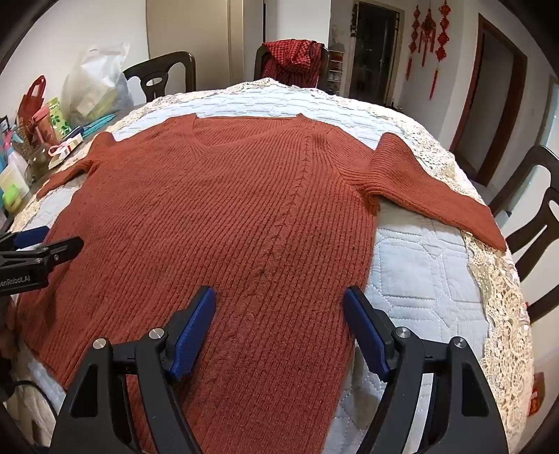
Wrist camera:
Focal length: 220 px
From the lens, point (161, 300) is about 10.8 centimetres away.
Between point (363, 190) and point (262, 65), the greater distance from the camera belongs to point (262, 65).
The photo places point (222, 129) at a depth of 27.3 centimetres.
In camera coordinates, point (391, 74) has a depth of 229.6 centimetres.
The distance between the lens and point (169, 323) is 7.8 centimetres.
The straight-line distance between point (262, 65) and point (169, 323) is 119.3 centimetres.
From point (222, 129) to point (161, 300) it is 25.1 centimetres.
